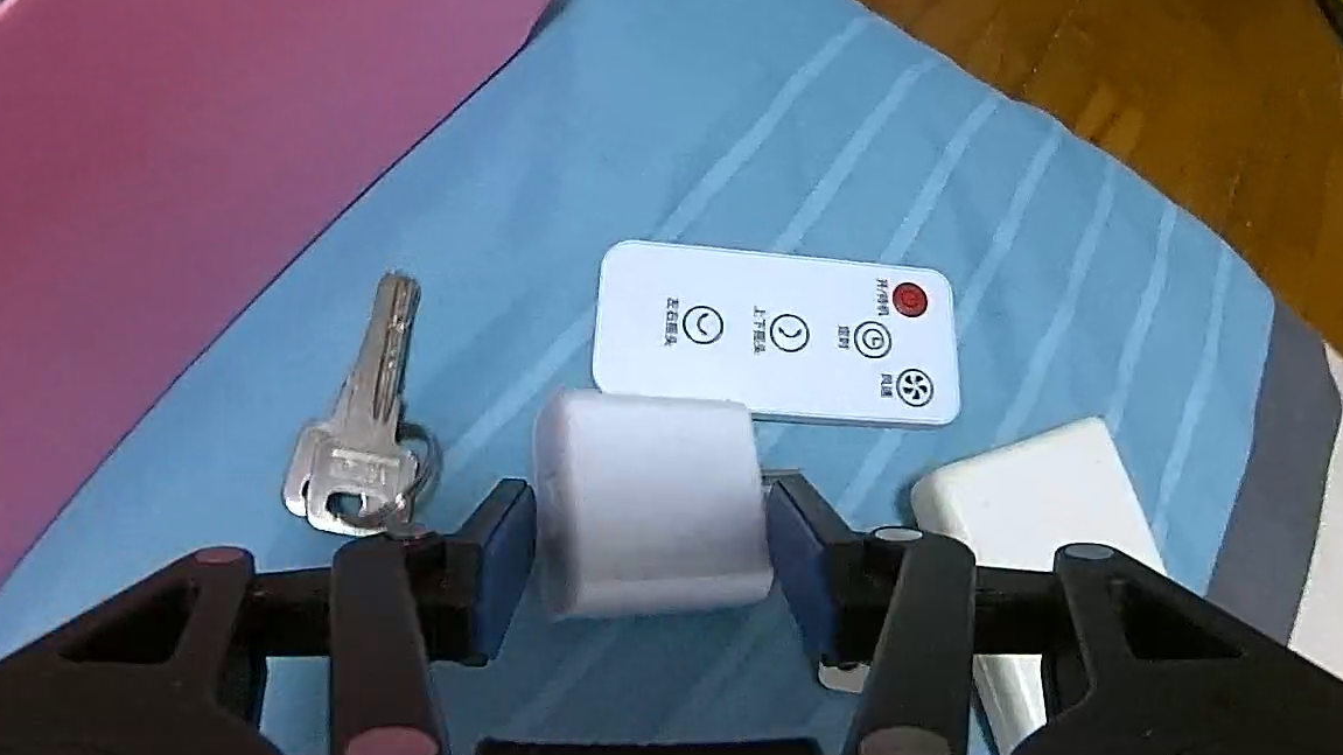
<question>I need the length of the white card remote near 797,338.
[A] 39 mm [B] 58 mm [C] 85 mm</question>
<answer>[C] 85 mm</answer>
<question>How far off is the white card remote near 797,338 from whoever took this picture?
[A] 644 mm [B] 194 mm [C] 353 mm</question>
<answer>[B] 194 mm</answer>
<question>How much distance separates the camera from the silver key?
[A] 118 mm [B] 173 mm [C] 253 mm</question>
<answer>[B] 173 mm</answer>
